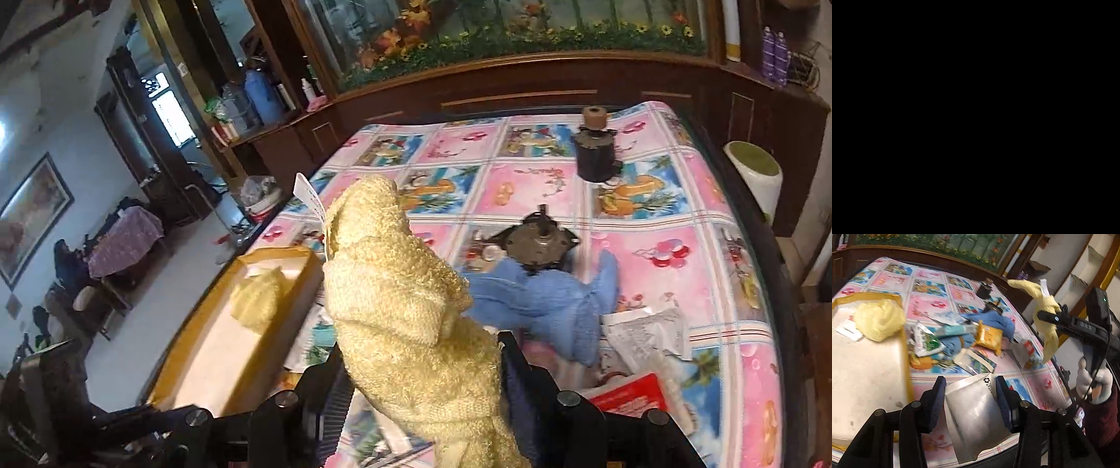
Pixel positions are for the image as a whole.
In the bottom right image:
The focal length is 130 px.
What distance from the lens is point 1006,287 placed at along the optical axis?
1.508 metres

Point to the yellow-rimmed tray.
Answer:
[906,354]

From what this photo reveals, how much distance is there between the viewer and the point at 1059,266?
4.045 feet

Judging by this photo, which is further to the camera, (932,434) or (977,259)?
(977,259)

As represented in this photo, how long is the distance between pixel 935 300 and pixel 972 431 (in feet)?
1.264

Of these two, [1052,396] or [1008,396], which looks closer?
[1008,396]

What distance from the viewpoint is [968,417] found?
9.5 cm

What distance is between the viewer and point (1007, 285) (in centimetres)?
148.9

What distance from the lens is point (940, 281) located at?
50.1 centimetres

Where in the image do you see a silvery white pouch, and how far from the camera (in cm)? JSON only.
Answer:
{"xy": [976, 418], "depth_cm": 9.5}

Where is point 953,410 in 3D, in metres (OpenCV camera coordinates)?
(-0.018, 0.049, 0.098)

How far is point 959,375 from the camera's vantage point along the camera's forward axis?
24.9cm

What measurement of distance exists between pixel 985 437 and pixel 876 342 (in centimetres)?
23.9

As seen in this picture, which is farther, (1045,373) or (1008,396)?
(1045,373)

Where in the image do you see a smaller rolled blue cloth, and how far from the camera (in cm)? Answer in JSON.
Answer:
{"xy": [955, 342], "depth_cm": 25.7}

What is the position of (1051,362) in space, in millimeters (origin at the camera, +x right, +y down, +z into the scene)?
(301, 47, 456)

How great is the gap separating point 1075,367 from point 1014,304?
1.151 meters

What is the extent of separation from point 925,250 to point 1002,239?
89.6cm

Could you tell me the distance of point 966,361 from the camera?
0.262m

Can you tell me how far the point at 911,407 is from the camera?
0.229 ft
